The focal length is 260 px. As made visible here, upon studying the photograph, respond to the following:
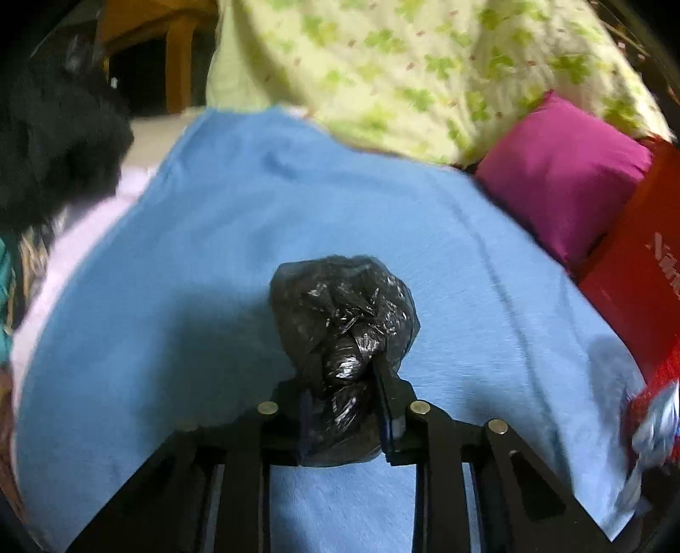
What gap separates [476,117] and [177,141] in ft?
2.701

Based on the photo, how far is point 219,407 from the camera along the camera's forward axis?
0.511ft

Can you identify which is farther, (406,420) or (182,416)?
(182,416)

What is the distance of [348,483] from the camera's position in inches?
5.24

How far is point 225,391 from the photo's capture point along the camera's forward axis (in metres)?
0.164

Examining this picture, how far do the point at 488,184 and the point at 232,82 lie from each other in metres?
0.837

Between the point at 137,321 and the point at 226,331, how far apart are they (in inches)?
3.67

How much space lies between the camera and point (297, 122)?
0.441 metres

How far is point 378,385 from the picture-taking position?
0.091 metres

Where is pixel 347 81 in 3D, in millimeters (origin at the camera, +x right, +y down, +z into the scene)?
(26, -599, 558)

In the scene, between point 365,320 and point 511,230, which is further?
point 511,230

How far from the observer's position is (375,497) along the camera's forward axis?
12.7cm

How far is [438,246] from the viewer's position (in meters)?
0.300

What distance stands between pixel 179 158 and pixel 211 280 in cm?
31.5

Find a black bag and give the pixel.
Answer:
[344, 315]

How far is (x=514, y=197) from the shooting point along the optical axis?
0.413 m

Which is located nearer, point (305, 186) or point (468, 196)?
point (305, 186)

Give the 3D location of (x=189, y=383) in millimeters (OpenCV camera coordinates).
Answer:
(-111, 67, 162)
